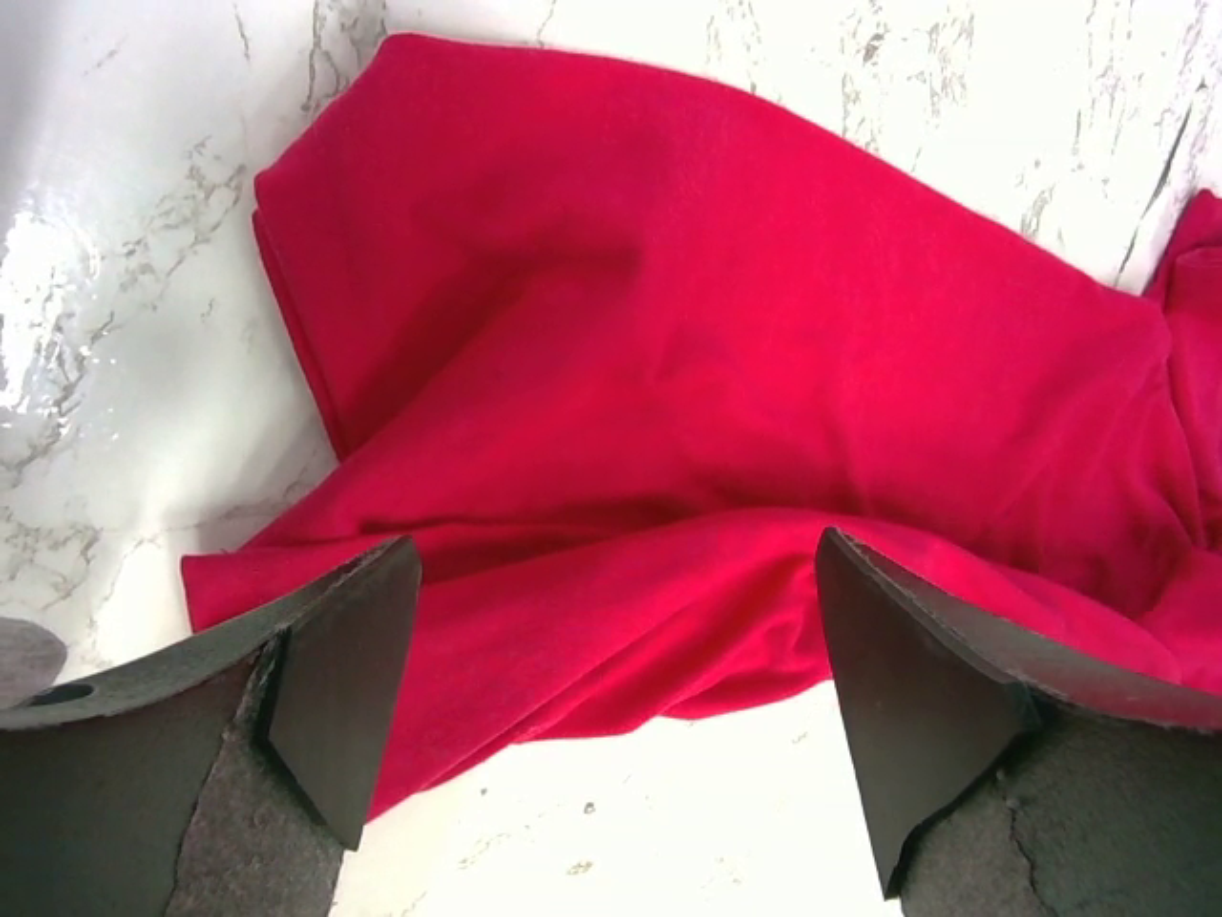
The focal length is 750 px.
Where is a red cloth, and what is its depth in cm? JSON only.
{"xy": [631, 333], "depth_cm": 21.2}
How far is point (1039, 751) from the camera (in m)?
0.069
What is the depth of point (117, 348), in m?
0.160
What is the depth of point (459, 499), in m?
0.198
